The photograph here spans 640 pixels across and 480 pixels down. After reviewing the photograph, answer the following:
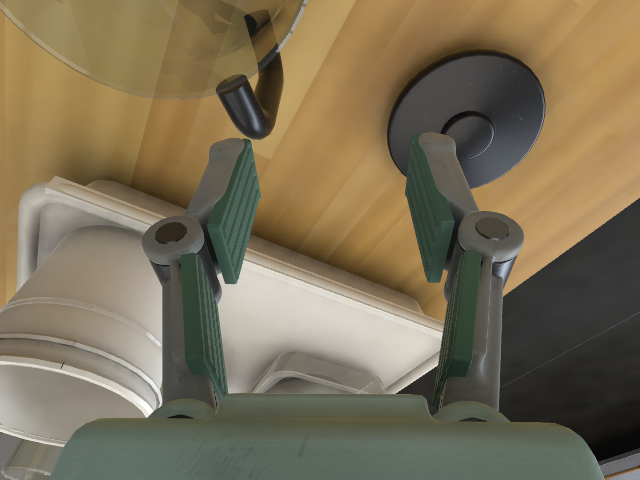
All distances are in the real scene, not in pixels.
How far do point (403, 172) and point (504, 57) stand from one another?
0.137m

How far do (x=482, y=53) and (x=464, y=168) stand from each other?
0.114 meters

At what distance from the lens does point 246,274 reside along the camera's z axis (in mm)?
475

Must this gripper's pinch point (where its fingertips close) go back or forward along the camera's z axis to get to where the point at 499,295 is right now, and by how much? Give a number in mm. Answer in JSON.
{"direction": "back", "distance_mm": 40}

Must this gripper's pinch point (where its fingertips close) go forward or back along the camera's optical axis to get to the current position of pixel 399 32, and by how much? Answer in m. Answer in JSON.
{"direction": "forward", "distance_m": 0.225}

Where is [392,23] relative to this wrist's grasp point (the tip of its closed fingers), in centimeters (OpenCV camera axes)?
(5.9, -17.0, 22.0)

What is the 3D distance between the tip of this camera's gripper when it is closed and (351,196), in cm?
35.4

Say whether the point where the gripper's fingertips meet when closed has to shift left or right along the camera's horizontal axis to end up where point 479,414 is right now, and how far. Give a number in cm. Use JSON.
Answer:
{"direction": "right", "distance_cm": 2.2}

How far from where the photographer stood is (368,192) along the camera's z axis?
0.482 meters

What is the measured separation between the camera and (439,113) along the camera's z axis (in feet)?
1.259

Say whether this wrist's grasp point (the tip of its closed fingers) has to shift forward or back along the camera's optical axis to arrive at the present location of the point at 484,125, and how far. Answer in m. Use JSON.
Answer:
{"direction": "forward", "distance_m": 0.242}

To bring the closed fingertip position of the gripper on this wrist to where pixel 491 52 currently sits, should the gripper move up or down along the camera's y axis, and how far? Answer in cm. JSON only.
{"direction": "up", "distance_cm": 14.2}

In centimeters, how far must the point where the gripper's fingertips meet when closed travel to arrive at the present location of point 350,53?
28.4

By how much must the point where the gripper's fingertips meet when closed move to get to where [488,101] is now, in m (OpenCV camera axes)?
(0.150, -0.109, 0.239)

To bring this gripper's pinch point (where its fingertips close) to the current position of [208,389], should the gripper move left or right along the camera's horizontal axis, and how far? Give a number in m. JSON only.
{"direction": "left", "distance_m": 0.026}

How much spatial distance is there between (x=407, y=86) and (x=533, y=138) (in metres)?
0.137

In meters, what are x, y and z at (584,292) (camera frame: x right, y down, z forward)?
(1.269, 0.252, 1.975)

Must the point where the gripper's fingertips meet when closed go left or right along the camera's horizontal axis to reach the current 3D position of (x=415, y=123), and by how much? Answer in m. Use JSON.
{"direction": "right", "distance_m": 0.087}

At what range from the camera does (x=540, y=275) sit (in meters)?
1.901

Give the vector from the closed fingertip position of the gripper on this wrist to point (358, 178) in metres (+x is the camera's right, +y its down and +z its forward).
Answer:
(0.040, -0.053, 0.333)
